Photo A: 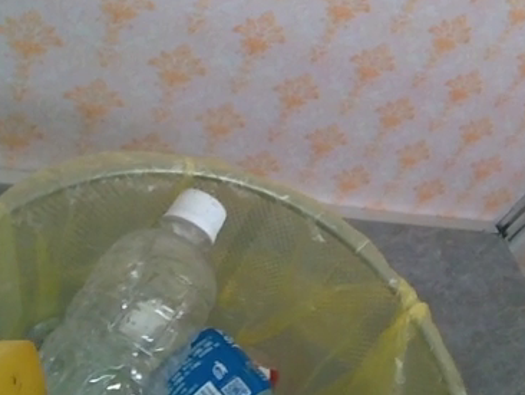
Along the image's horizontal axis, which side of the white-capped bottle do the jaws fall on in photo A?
right

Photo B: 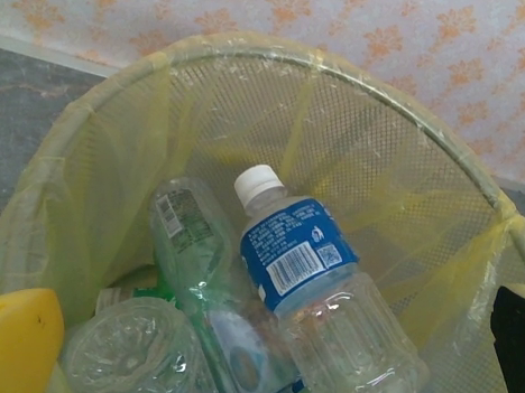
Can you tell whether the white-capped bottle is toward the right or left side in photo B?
right

